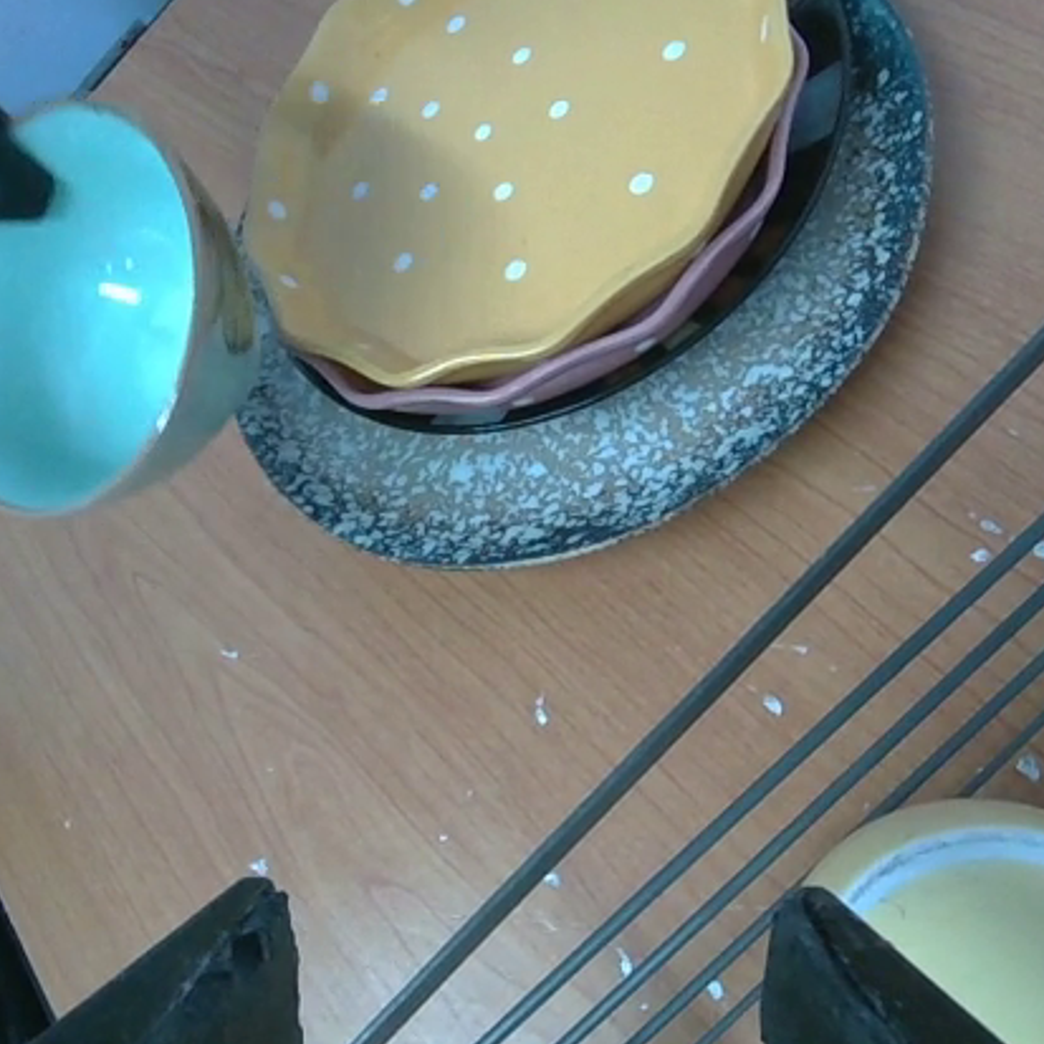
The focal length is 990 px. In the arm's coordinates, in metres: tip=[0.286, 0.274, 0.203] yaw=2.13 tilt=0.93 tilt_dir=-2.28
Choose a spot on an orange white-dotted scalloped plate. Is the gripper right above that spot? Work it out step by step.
Orange white-dotted scalloped plate: at (522, 157)
Where the gripper would land: (814, 963)
Gap right in the picture ≈ -0.058 m
Gap up in the picture ≈ 0.244 m
Picture right, in the arm's axes = (cos(yaw), sin(yaw)) = (cos(2.13), sin(2.13)) = (-0.531, 0.848)
Picture up, in the arm's axes = (-sin(yaw), cos(yaw)) = (-0.848, -0.531)
Move = gap right * picture right + gap up * picture up = -0.058 * (-0.531, 0.848) + 0.244 * (-0.848, -0.531) = (-0.176, -0.179) m
New position = tip + move = (0.286, 0.274) + (-0.176, -0.179) = (0.110, 0.095) m
Distance to move = sqrt((-0.176)^2 + (-0.179)^2) = 0.251 m
Lined up (within 0.02 m)? 0.251 >= 0.02, so no
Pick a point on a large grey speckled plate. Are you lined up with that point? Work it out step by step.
Large grey speckled plate: at (547, 486)
Where the gripper would land: (814, 963)
Gap right in the picture ≈ -0.070 m
Gap up in the picture ≈ 0.150 m
Picture right, in the arm's axes = (cos(yaw), sin(yaw)) = (cos(2.13), sin(2.13)) = (-0.531, 0.848)
Picture up, in the arm's axes = (-sin(yaw), cos(yaw)) = (-0.848, -0.531)
Move = gap right * picture right + gap up * picture up = -0.070 * (-0.531, 0.848) + 0.150 * (-0.848, -0.531) = (-0.090, -0.139) m
New position = tip + move = (0.286, 0.274) + (-0.090, -0.139) = (0.196, 0.135) m
Distance to move = sqrt((-0.090)^2 + (-0.139)^2) = 0.166 m
Lined up (within 0.02 m)? 0.166 >= 0.02, so no
